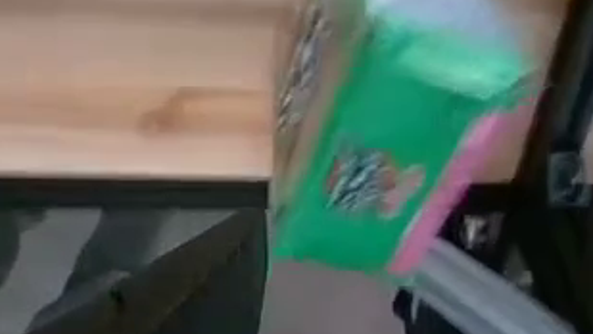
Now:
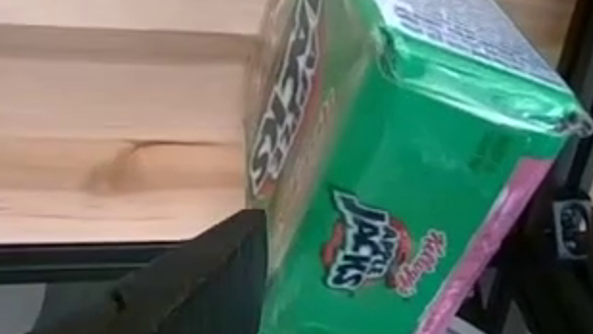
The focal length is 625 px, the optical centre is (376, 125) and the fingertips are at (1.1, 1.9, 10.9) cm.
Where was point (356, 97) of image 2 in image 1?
[351, 62]
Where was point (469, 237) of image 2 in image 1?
[441, 169]
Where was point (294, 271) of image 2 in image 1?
[303, 195]
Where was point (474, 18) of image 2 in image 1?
out of view
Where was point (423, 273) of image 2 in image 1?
[406, 198]
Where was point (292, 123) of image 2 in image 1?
[310, 78]
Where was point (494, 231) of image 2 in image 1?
[465, 166]
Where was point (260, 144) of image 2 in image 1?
[285, 94]
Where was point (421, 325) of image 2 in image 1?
[405, 238]
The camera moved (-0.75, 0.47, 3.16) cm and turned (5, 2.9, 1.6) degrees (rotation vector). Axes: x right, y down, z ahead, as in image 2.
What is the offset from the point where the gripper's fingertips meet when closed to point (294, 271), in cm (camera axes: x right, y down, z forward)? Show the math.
In image 1: (303, 195)
Lens distortion: small, but the point shifts too little to triangulate reliably
Depth by eye ≈ 12.5 cm
Right of the camera = (x - centre x) * depth / focal length = (294 - 376) * 12.5 / 625 = -1.6 cm
Down from the camera = (y - centre y) * depth / focal length = (271 - 125) * 12.5 / 625 = 2.9 cm
Offset = (right, down, depth) - fingertips = (-1.6, 2.9, 12.5) - (1.1, 1.9, 10.9) = (-2.7, 1.0, 1.6) cm
Between the fingers? maybe
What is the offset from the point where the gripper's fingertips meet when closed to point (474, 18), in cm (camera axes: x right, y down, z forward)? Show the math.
In image 1: out of view, so can't triangulate
Depth by eye ≈ 13.7 cm
Right of the camera = (x - centre x) * depth / focal length = (474 - 376) * 13.7 / 625 = 2.1 cm
Down from the camera = (y - centre y) * depth / focal length = (18 - 125) * 13.7 / 625 = -2.3 cm
Offset = (right, down, depth) - fingertips = (2.1, -2.3, 13.7) - (1.1, 1.9, 10.9) = (1.0, -4.2, 2.8) cm
Between the fingers? no
